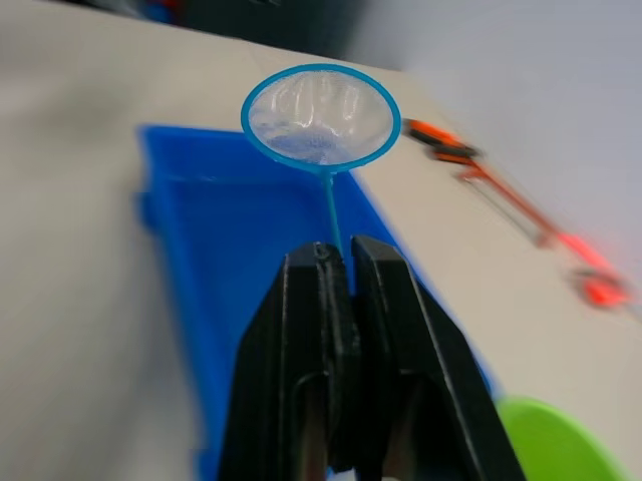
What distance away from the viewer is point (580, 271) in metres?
0.639

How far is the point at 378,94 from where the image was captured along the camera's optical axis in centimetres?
19.8

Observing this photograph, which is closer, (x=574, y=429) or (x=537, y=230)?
(x=574, y=429)

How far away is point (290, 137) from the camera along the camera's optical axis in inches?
7.41

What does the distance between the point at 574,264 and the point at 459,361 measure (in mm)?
709

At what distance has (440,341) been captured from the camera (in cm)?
6.3

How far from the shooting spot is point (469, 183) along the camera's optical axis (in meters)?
0.696

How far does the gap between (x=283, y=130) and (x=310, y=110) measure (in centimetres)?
1.7

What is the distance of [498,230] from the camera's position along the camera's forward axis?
623 mm

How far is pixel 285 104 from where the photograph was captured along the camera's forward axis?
194 mm

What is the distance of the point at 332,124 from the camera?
7.58 inches

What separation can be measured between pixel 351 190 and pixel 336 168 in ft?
0.669

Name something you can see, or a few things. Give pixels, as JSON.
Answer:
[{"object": "net", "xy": [319, 114]}]

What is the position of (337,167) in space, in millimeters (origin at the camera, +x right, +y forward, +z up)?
(8, 180, 32)

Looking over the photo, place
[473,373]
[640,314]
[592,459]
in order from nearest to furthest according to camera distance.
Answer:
[473,373] < [592,459] < [640,314]

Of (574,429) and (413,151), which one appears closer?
(574,429)

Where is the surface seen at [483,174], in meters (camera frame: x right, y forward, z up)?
(0.304, 0.731, 0.117)

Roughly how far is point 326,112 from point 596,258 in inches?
27.03
